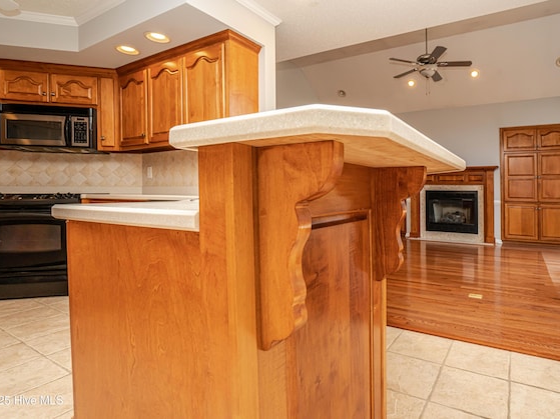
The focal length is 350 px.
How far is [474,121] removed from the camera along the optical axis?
6.54 m

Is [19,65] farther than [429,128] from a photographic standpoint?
No

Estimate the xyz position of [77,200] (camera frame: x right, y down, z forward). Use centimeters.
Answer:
(-191, -8, 340)

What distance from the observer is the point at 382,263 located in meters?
1.05

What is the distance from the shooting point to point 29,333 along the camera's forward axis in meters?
2.39

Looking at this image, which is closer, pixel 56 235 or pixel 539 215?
pixel 56 235

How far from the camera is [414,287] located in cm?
352

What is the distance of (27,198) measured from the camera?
10.8ft

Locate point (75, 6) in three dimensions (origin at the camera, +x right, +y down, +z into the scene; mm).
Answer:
(-1588, -1584, 2798)

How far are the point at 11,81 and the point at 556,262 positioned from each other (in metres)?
6.61

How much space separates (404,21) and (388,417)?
2.90m

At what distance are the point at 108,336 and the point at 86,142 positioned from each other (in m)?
3.22

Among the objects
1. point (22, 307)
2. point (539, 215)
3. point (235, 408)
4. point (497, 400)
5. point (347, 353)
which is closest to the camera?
point (235, 408)

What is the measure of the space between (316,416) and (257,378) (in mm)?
258

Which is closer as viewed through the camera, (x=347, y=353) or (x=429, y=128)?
(x=347, y=353)

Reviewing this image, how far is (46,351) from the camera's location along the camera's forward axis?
2119mm

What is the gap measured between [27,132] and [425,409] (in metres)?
3.91

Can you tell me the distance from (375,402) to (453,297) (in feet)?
8.11

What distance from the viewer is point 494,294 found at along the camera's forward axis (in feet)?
10.6

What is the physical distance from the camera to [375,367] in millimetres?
1060

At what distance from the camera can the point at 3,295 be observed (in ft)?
10.4

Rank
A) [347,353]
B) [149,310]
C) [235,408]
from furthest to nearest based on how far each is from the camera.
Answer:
[347,353] → [149,310] → [235,408]

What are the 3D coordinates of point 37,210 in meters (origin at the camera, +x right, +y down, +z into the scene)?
(-2.18, 0.01, 3.25)
